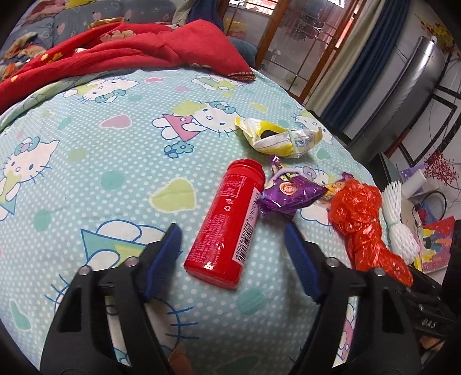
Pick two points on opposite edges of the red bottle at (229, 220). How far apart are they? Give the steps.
Physical span ≈ 3.2 cm
Opposite edges: (208, 211), (252, 231)
Apparent span = √((252 − 208)² + (231 − 211)²) = 48 px
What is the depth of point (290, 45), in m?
1.668
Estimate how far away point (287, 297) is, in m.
0.109
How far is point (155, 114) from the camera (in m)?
0.187
